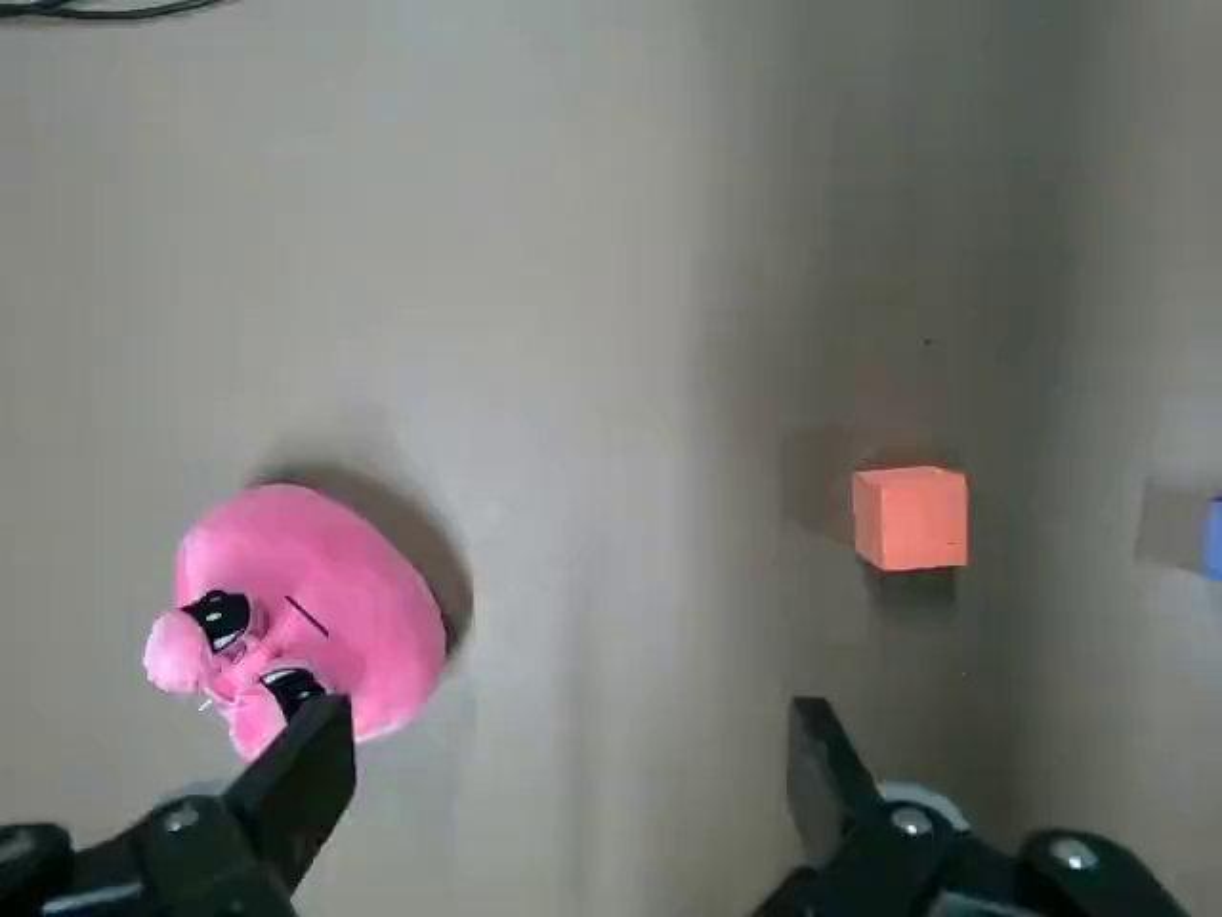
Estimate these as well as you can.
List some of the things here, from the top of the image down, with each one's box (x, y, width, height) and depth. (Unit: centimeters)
1. orange cube: [852, 466, 116, 105]; 50.5 cm
2. pink plush toy: [145, 485, 300, 273]; 45.1 cm

